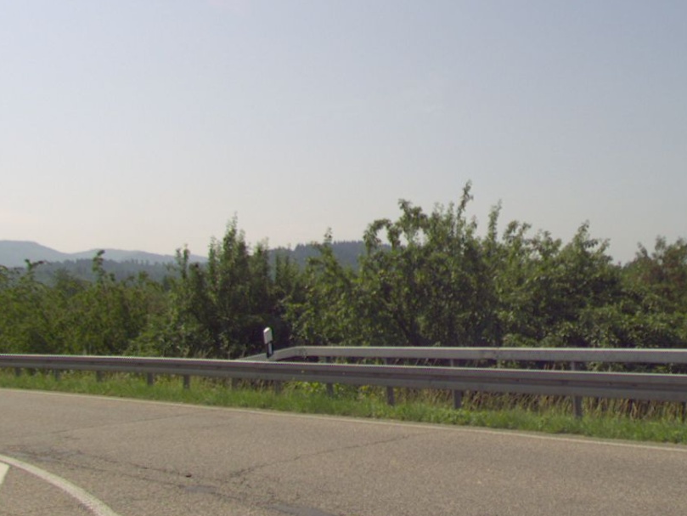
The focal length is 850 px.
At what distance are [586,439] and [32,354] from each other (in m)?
27.4

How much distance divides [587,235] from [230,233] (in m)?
11.0

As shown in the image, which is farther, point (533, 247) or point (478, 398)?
point (533, 247)

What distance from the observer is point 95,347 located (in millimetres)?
32011

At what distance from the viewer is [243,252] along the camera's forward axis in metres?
24.3

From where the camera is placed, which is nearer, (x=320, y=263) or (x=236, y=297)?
(x=320, y=263)

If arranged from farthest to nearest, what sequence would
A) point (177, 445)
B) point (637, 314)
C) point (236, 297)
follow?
point (236, 297) > point (637, 314) > point (177, 445)

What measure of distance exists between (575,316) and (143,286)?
18.8 m

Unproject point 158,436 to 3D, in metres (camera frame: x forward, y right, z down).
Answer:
(12.14, -2.58, 2.45)

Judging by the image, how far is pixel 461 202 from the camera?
21.0m

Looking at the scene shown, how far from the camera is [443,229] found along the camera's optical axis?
18159mm

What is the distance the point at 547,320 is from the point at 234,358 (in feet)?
28.0

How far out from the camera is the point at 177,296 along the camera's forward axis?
2427 cm

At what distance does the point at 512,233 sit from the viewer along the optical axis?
20769 mm

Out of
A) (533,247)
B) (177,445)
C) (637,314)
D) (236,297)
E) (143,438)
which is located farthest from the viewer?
(236,297)

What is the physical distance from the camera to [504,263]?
65.9 feet

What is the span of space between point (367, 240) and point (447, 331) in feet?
12.4

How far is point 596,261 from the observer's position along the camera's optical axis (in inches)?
760

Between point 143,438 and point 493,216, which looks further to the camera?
point 493,216

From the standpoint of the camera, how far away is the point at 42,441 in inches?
475

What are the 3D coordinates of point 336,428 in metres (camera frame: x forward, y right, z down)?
(11.83, -0.08, 2.32)

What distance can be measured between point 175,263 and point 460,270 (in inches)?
366

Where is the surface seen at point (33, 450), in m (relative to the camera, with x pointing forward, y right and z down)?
(11.14, -3.91, 2.39)
